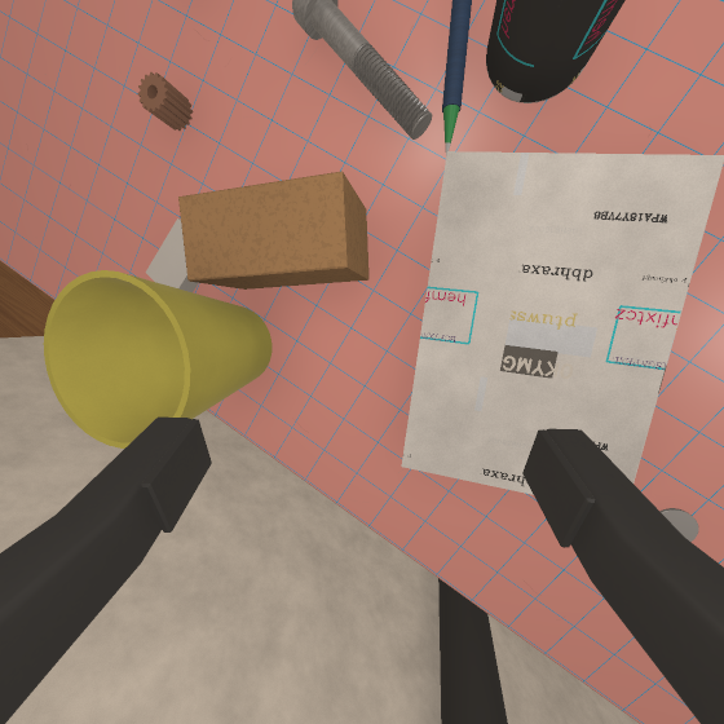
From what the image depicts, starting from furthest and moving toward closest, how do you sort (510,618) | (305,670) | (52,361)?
(305,670) → (510,618) → (52,361)

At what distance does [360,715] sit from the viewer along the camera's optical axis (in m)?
0.421

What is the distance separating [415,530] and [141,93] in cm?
34.8

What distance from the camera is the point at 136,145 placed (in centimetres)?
23.5

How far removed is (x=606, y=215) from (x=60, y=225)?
389mm

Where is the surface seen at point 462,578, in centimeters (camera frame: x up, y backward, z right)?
(-15.5, -22.7, 7.2)

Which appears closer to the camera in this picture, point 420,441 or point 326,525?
point 420,441

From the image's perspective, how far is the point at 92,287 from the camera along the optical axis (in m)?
0.151

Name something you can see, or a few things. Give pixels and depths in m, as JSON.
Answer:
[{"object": "cup", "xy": [140, 353], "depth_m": 0.197}, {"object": "bolt", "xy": [363, 62], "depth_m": 0.177}, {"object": "gear", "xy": [164, 101], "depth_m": 0.204}, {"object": "coin", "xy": [681, 522], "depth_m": 0.189}, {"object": "pen", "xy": [455, 66], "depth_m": 0.174}, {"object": "block", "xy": [171, 261], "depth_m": 0.225}]

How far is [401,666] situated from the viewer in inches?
19.94

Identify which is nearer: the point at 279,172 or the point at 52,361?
the point at 52,361

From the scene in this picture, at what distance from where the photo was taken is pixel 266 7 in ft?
0.662

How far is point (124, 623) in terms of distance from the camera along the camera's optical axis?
0.376 meters

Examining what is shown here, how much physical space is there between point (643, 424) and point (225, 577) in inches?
21.95

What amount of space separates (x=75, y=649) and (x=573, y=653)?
478mm

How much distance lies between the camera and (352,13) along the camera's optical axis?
0.629 feet

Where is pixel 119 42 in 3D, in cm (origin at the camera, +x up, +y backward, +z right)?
(23.0, -22.7, -17.4)

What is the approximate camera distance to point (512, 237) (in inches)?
6.79
